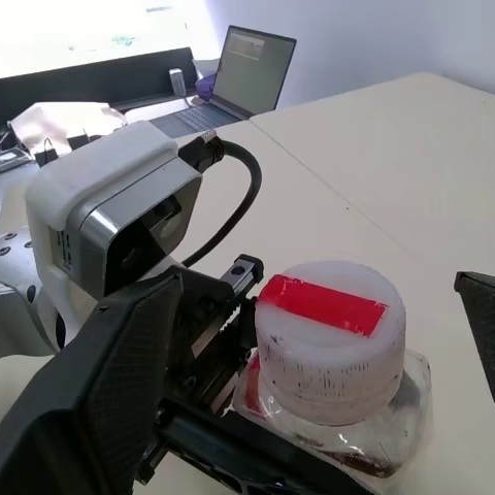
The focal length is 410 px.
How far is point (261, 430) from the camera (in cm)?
12.3
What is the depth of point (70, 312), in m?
0.14
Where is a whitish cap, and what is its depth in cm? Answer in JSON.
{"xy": [328, 320], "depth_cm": 10.0}
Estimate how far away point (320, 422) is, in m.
0.11
